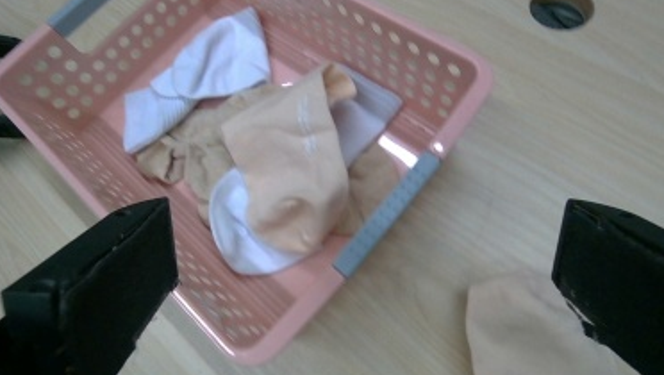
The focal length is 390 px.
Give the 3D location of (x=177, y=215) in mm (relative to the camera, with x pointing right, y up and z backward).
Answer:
(-122, -22, -306)

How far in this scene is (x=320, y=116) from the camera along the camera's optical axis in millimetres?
249

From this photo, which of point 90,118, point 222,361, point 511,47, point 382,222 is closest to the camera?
point 382,222

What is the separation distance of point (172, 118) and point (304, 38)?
5.17 inches

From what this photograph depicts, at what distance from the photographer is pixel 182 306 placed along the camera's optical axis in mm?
197

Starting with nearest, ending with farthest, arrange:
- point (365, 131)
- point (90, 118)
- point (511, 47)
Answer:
point (365, 131)
point (511, 47)
point (90, 118)

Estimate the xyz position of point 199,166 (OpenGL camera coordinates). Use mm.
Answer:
(-103, 16, -300)

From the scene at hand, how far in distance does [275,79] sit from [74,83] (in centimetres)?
16.8

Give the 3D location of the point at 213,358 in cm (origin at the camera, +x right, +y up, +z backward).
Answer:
(-8.2, -11.7, -26.6)

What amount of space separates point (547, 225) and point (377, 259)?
0.386 ft

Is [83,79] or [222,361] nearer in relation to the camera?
[222,361]

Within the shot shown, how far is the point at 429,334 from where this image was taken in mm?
252

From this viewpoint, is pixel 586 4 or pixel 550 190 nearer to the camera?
pixel 550 190

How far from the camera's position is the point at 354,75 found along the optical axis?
0.312 metres

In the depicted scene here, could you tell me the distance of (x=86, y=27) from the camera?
0.402 m

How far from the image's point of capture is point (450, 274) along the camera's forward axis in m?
0.263

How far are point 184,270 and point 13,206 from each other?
0.722 feet

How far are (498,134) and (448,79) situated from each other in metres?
0.075

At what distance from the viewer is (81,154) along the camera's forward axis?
0.291 metres

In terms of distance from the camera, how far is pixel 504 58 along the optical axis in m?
0.316

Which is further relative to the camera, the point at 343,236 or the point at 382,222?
the point at 343,236

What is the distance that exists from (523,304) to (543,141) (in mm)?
122

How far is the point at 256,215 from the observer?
0.264 m
